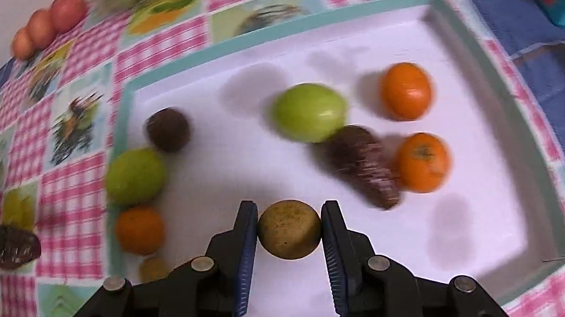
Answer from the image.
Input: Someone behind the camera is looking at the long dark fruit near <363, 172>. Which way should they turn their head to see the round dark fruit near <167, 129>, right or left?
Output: left
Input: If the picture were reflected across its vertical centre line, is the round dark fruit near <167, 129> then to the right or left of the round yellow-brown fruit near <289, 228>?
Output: right
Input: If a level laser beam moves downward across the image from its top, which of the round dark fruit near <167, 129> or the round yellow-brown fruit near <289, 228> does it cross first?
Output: the round dark fruit
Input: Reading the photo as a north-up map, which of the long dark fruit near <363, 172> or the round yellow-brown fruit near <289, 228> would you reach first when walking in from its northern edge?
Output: the long dark fruit
